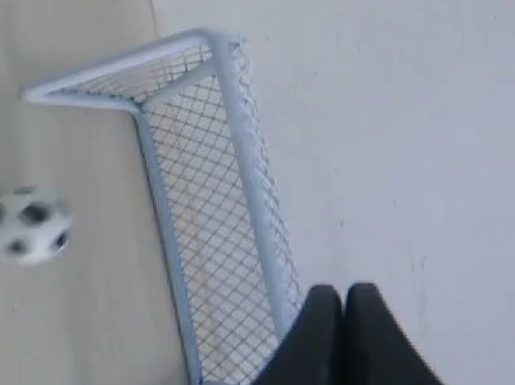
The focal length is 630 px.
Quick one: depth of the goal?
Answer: That's 37.1cm.
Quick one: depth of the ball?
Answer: That's 31.2cm.
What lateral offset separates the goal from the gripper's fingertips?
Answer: 9.5cm left or so.
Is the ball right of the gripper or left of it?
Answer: From what I can see, left.
